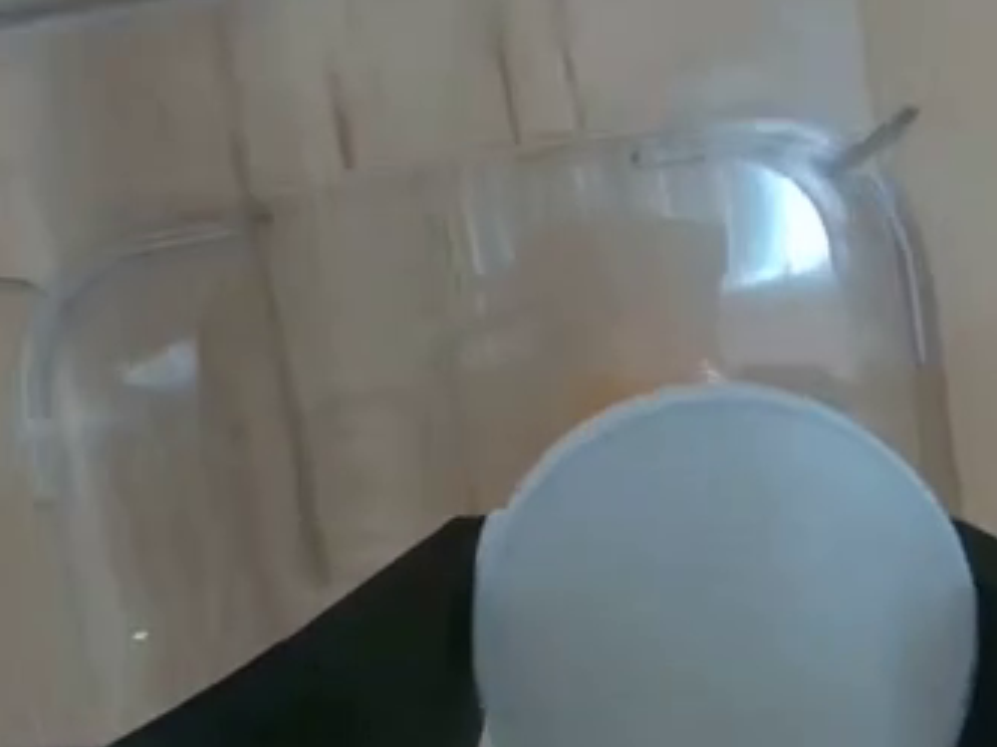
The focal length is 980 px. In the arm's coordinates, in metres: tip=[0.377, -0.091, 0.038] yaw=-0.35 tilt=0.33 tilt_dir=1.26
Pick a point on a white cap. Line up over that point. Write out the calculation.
White cap: pixel (727, 612)
Where the gripper would land: (663, 553)
Error right in the image: about 0.003 m
Error up in the image: about 0.000 m
Image right, in the arm's axes = (cos(yaw), sin(yaw)) = (cos(-0.35), sin(-0.35)) = (0.939, -0.343)
Image up, in the arm's axes = (-sin(yaw), cos(yaw)) = (0.343, 0.939)
Move = error right * image right + error up * image up = 0.003 * (0.939, -0.343) + 0.000 * (0.343, 0.939) = (0.003, -0.001) m
New position = tip + move = (0.377, -0.091) + (0.003, -0.001) = (0.380, -0.092) m
Length of the move = sqrt(0.003^2 + (-0.001)^2) = 0.003 m
Lined up already (within 0.02 m)? 0.003 < 0.02, so yes
